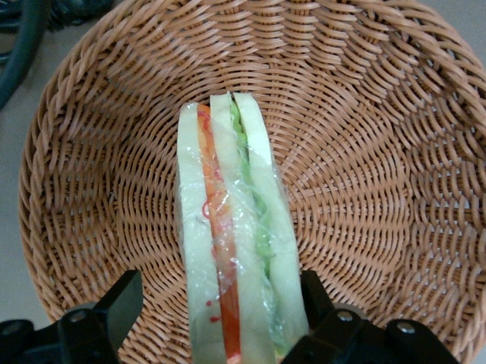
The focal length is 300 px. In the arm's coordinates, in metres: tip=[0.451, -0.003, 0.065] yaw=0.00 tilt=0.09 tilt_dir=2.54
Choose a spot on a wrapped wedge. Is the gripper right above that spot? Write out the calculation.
Wrapped wedge: pixel (232, 257)
Going straight down, the gripper lands at: (223, 280)
Gap right in the image: about 0.010 m
Gap up in the image: about 0.027 m
Image right, in the arm's axes = (cos(yaw), sin(yaw)) = (cos(0.00), sin(0.00)) = (1.000, 0.000)
Image up, in the arm's axes = (-sin(yaw), cos(yaw)) = (0.000, 1.000)
Move = gap right * image right + gap up * image up = 0.010 * (1.000, 0.000) + 0.027 * (0.000, 1.000) = (0.010, 0.027) m
Target = tip + move = (0.451, -0.003) + (0.010, 0.027) = (0.461, 0.024) m
Distance to move = sqrt(0.010^2 + 0.027^2) = 0.029 m
Lined up (within 0.02 m)? 0.029 >= 0.02, so no
